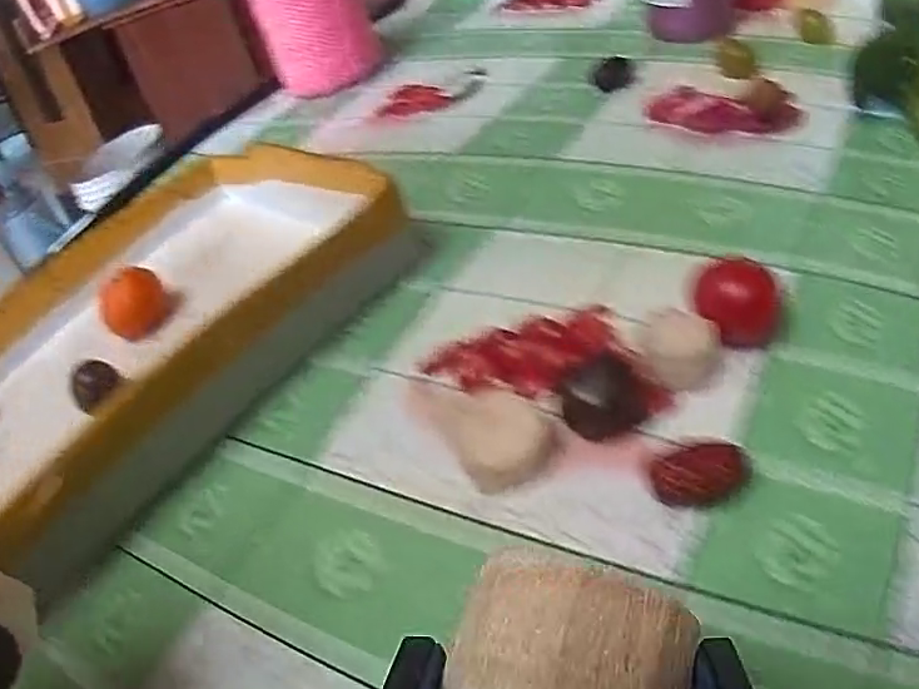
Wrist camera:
Query: Zoomed in at the top of this image and scrolling down, which of the tomato at pixel 736,301 or the red date at pixel 699,472 comes into view first?
Result: the tomato
Query: If the camera's view of one object were obstructed by the other after lining them up, which would be getting obstructed, the red date at pixel 699,472 or the pink-sleeved jar at pixel 311,0?
Result: the pink-sleeved jar
Query: Is the pink-sleeved jar at pixel 311,0 the wrong answer to 'which is more to the right in this image, the pink-sleeved jar at pixel 311,0 or the tomato at pixel 736,301?'
Result: yes
Query: Suppose the red date at pixel 699,472 stays put and the pink-sleeved jar at pixel 311,0 is blown toward it. Would the pink-sleeved jar at pixel 311,0 drift to the right in the photo?
Result: yes
Query: Suppose someone insists the red date at pixel 699,472 is not closer to the camera than the pink-sleeved jar at pixel 311,0. Are they wrong or right?
Result: wrong
